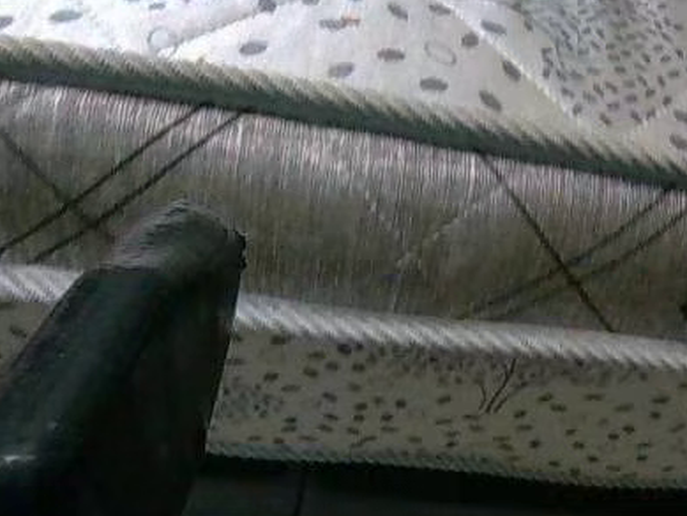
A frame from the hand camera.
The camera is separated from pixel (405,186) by 21.3 centimeters.
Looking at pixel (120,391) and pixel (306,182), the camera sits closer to pixel (120,391).
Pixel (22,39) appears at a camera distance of 20.5 centimeters.
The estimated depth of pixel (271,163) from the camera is 21.1 centimeters.
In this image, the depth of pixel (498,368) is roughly 26.6 centimeters.
